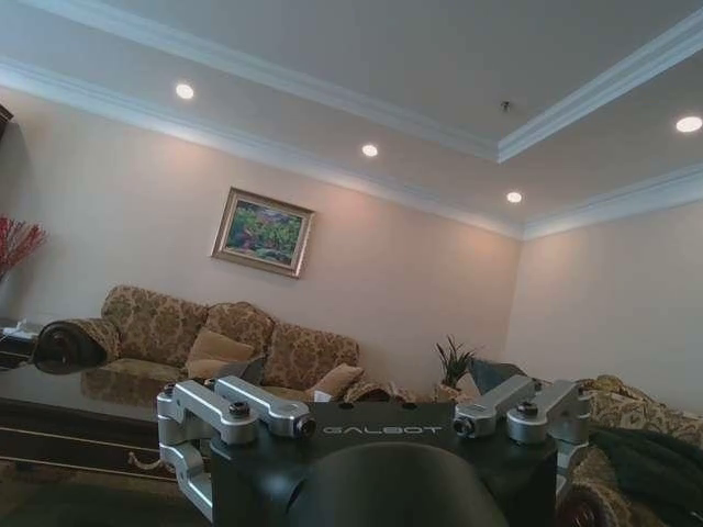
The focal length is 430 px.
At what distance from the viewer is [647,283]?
9.656ft

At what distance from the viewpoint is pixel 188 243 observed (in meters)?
3.628

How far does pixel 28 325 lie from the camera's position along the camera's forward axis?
266.8 centimetres

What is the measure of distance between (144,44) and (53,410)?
235.6 cm

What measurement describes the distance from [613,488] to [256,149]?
11.376 feet

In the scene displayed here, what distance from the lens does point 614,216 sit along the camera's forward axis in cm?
338.9

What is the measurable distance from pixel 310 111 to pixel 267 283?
58.49 inches

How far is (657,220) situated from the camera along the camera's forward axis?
300.6 centimetres

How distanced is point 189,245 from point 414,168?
6.707ft

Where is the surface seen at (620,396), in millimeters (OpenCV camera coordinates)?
(1344, 642, 2089)

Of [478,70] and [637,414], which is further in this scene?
[478,70]

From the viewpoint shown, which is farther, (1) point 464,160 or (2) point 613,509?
(1) point 464,160

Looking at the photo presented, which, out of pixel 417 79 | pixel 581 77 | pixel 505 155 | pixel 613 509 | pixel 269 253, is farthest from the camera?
pixel 269 253

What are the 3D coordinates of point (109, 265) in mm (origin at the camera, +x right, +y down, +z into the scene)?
(-1912, -10, 3451)

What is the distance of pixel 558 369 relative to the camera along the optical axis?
3522 millimetres

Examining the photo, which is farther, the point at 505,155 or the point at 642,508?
the point at 505,155

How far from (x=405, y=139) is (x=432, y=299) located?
1.586 meters

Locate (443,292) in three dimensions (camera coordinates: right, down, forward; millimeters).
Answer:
(943, 254, 4180)

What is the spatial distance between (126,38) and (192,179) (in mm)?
1192

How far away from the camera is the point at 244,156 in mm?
3830

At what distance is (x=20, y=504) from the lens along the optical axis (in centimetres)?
172.2

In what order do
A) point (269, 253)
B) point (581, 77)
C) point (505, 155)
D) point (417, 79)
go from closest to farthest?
point (581, 77) → point (417, 79) → point (505, 155) → point (269, 253)

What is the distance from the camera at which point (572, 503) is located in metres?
1.325
